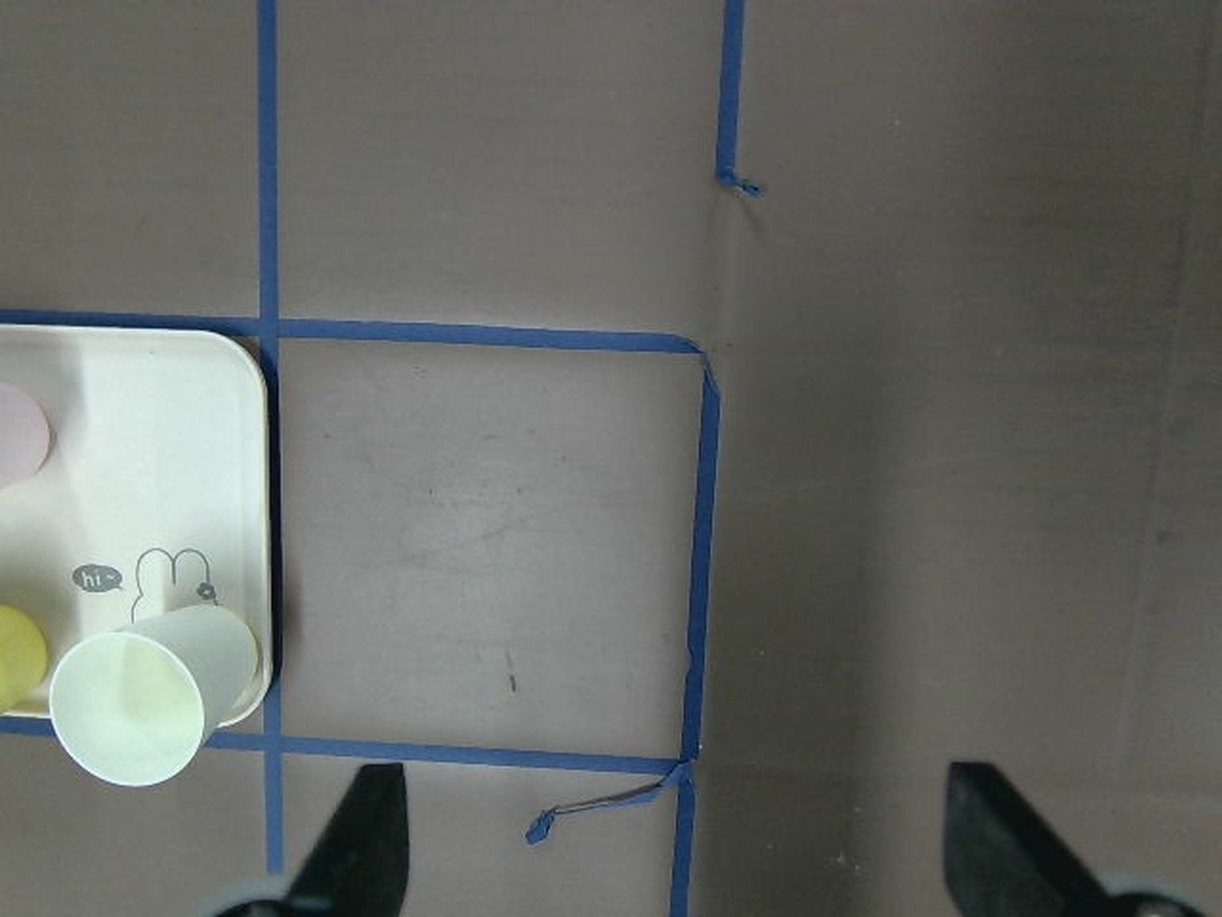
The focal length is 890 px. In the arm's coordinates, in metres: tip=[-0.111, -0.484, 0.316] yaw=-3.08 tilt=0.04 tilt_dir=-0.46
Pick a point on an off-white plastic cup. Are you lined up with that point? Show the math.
Off-white plastic cup: at (142, 692)
Spot straight below the gripper: (663, 511)
Error right in the picture ≈ -0.283 m
Error up in the picture ≈ -0.092 m
Picture right, in the arm's axes = (cos(yaw), sin(yaw)) = (cos(-3.08), sin(-3.08)) = (-0.998, -0.062)
Picture up, in the arm's axes = (-sin(yaw), cos(yaw)) = (0.062, -0.998)
Move = error right · picture right + error up · picture up = -0.283 · (-0.998, -0.062) + (-0.092) · (0.062, -0.998) = (0.277, 0.109) m
New position = tip + move = (-0.111, -0.484) + (0.277, 0.109) = (0.166, -0.375) m
Length of the move = √(0.277² + 0.109²) = 0.298 m
Lined up (within 0.02 m)? 0.298 ≥ 0.02, so no
